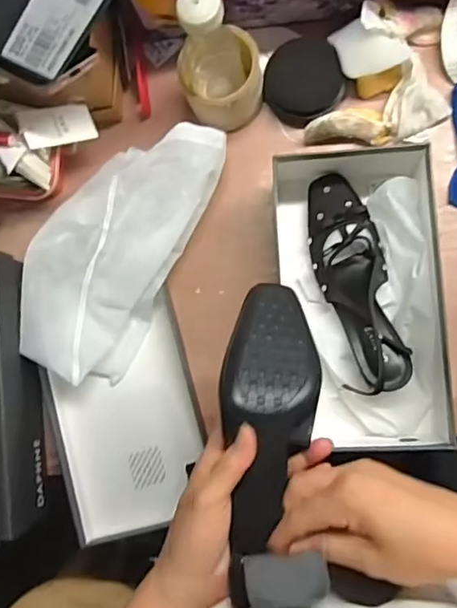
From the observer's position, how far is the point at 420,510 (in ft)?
1.072

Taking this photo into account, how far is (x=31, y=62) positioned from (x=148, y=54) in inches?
8.57

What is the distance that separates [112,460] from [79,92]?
1.387 feet

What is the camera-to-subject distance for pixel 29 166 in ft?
1.929

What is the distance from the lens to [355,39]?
1.927 ft

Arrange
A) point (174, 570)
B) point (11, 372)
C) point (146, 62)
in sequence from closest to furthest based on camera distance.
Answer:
point (174, 570) → point (11, 372) → point (146, 62)

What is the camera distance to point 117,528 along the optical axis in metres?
0.624

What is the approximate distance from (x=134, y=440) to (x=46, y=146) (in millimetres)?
345

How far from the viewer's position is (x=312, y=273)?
61.9 cm

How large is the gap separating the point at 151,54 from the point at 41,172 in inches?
8.28

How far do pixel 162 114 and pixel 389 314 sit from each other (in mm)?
369

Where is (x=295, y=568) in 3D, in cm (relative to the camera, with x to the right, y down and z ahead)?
(4.1, 16.2, 34.3)

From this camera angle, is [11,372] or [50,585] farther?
[50,585]

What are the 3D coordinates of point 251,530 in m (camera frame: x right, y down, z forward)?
(0.016, 0.158, 0.391)

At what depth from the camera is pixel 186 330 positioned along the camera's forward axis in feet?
2.102

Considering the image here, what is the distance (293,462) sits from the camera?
0.422 meters

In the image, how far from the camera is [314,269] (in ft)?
1.992

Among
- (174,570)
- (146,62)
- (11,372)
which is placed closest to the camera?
(174,570)

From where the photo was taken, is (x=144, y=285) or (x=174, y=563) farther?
(x=144, y=285)

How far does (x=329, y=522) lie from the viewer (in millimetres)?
346

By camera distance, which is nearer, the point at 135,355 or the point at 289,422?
the point at 289,422

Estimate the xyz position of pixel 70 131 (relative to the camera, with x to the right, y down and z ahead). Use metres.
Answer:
(-0.176, -0.192, 0.610)

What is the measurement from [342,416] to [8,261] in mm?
405
